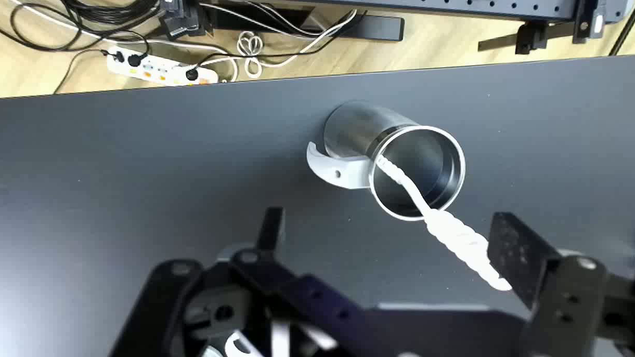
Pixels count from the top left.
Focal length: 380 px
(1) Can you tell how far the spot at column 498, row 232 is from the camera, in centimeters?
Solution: about 15.3 centimeters
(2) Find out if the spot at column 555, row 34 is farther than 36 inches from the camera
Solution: nope
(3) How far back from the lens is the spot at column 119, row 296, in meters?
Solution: about 0.562 meters
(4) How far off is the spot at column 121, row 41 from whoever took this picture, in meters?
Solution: about 1.148 meters
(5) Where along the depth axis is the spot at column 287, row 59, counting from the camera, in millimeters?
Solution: about 1227 millimeters
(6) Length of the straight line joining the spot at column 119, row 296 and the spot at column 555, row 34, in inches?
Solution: about 29.1 inches
